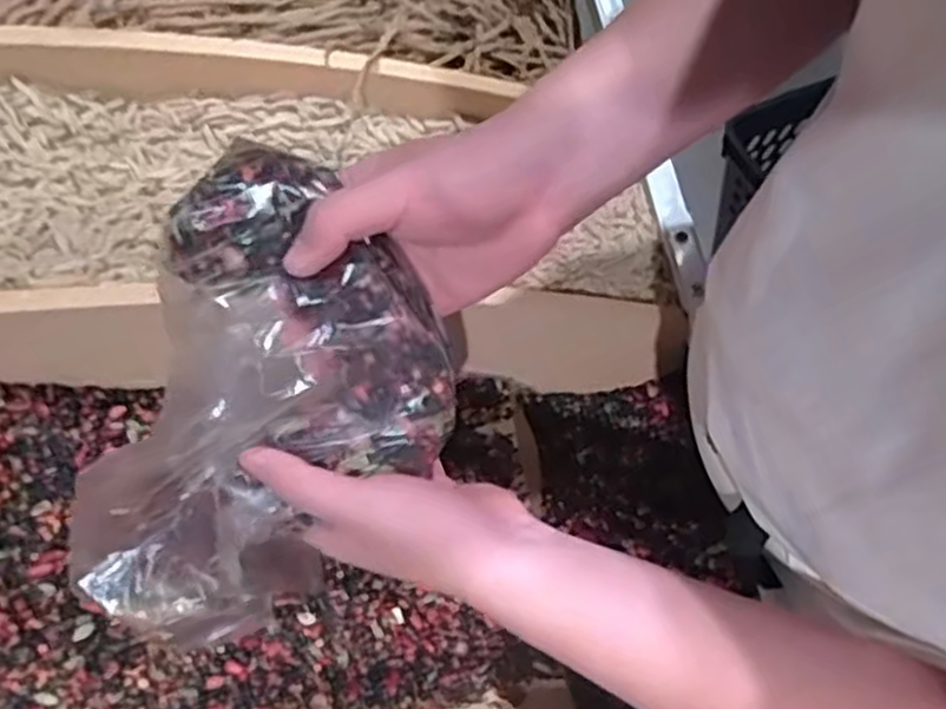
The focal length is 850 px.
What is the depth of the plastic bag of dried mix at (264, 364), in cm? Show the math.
Opposite edges: (330, 171), (166, 644)
Real span ≈ 25.7 cm
Span in the image = √((330 - 166)² + (644 - 171)²) = 501 px
Distance = focal length · real span / span in the image = 850 · 25.7 / 501 = 43.6 cm
